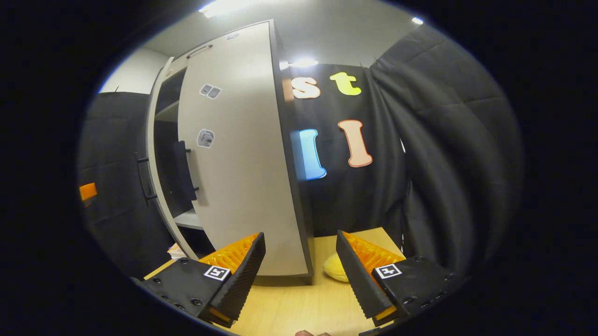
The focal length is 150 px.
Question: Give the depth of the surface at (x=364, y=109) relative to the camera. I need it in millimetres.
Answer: I'd say 870 mm.

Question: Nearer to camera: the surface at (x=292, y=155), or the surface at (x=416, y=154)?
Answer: The surface at (x=292, y=155) is closer to the camera.

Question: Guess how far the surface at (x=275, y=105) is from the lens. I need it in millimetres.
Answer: It's about 263 mm away.

